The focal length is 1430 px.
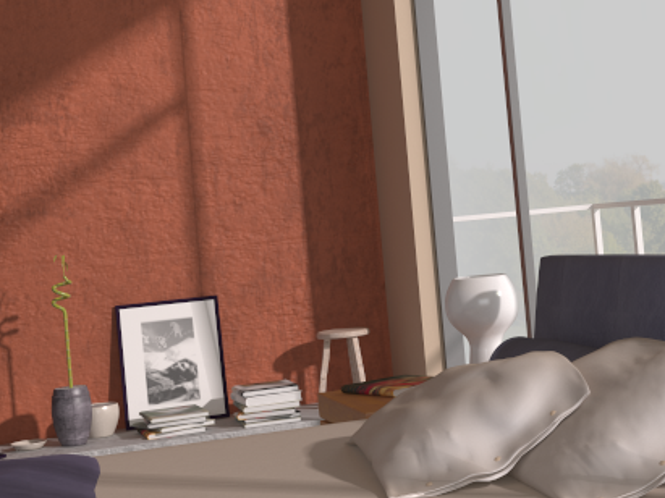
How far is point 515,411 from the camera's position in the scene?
9.41ft

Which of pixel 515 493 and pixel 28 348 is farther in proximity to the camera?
pixel 28 348

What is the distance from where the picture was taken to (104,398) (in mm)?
6668

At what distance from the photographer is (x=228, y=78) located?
679 centimetres

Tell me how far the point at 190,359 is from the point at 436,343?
1135mm

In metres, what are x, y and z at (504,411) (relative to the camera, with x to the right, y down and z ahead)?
(0.34, 0.32, 2.88)

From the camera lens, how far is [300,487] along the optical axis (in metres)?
3.03

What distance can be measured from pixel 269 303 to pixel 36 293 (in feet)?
3.42

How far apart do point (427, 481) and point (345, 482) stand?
26 cm

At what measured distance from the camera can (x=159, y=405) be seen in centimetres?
663

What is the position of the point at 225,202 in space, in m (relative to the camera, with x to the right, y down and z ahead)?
(-0.49, -0.22, 6.79)

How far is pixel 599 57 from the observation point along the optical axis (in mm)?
23163

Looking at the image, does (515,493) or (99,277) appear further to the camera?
(99,277)

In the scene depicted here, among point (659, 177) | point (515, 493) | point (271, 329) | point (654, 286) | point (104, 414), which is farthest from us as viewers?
point (659, 177)

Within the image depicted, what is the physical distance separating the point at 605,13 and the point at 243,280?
687 inches

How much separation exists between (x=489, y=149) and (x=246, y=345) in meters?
17.7

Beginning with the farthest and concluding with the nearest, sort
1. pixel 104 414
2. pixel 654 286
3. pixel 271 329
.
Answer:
pixel 271 329 > pixel 104 414 > pixel 654 286

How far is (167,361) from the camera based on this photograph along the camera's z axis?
6668mm

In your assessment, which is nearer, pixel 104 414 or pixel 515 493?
pixel 515 493

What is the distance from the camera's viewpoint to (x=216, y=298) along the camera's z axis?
22.2 ft

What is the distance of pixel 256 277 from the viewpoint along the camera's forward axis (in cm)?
682

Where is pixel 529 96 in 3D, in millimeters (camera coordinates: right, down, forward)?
(3291, -2548, 23732)

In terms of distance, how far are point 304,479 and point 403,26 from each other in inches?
142
